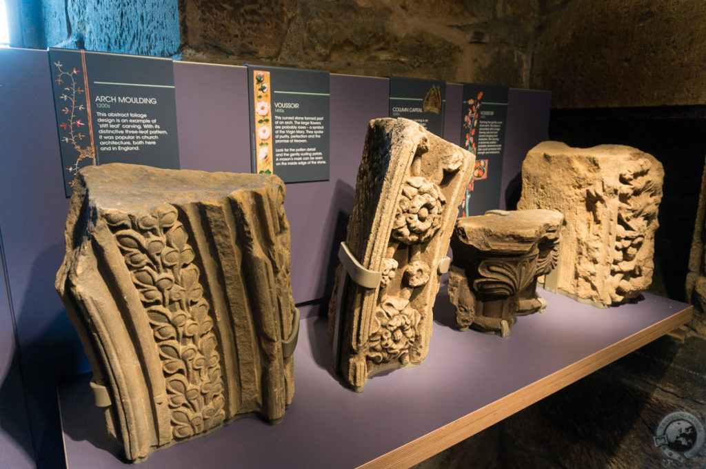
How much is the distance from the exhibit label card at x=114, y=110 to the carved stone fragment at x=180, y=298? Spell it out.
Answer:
Thirty-three centimetres.
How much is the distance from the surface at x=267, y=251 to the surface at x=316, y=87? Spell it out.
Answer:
Thirty-nine centimetres.
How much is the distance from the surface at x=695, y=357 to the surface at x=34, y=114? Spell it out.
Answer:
One hundred thirty-three centimetres.
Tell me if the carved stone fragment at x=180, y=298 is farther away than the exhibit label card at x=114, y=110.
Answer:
No.
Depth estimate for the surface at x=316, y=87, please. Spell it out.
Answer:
One hundred five centimetres.
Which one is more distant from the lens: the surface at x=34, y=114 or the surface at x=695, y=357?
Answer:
The surface at x=695, y=357.
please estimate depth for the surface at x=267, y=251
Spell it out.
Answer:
Eighty centimetres.
